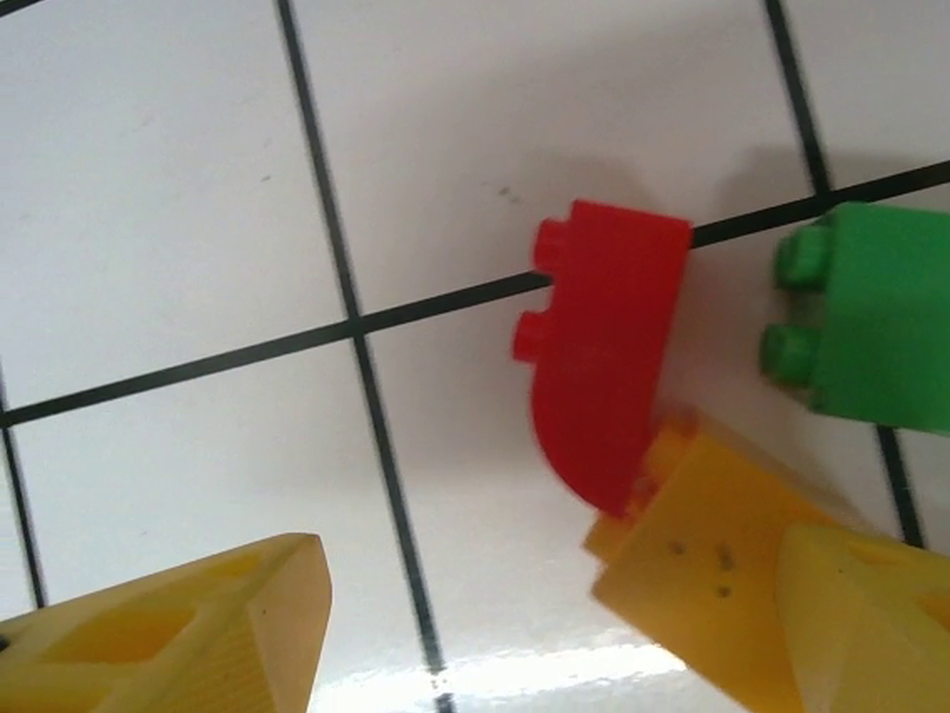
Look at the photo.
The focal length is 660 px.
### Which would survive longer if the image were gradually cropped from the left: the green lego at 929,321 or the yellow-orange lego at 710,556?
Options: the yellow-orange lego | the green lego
the green lego

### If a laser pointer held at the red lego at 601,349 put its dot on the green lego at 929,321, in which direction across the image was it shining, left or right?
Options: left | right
right

